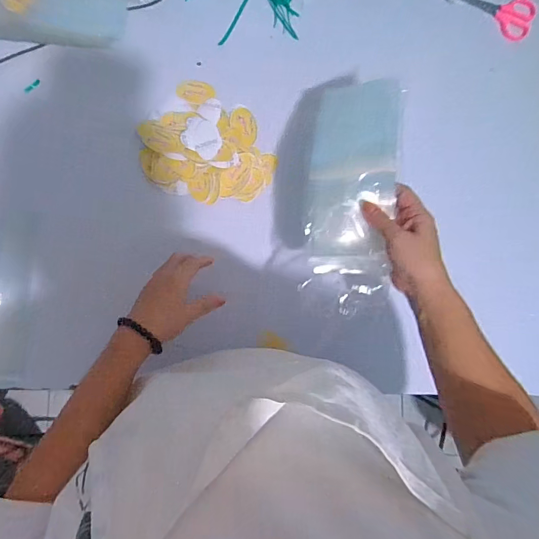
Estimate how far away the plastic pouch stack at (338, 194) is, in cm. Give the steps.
Endpoints: (359, 82), (340, 315)
Real size ≈ 30.2 cm
Size in pixels = √((359 − 340)² + (315 − 82)²) = 234 px
Focal length ≈ 390 px
Distance = focal length × real size ÷ size in pixels = 390 × 30.2 ÷ 234 = 50.3 cm
